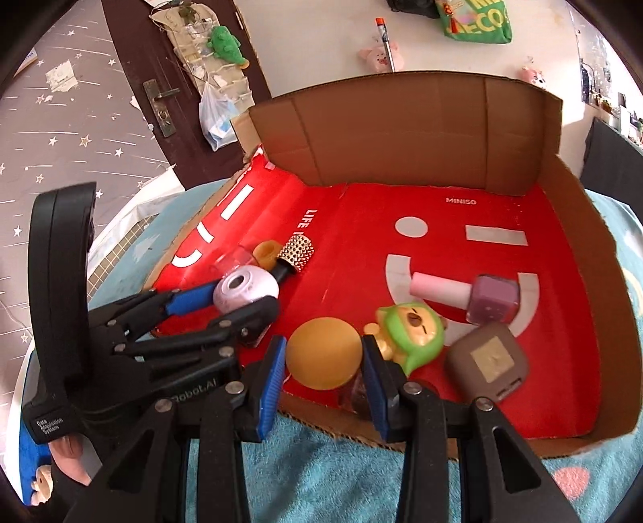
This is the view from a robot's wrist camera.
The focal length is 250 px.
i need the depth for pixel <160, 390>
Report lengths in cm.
7.5cm
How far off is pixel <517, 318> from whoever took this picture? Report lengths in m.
0.138m
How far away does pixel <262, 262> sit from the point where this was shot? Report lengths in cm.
22.2cm
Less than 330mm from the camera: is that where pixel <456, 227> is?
yes
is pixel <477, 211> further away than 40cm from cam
no
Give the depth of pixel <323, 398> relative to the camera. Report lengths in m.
0.144m
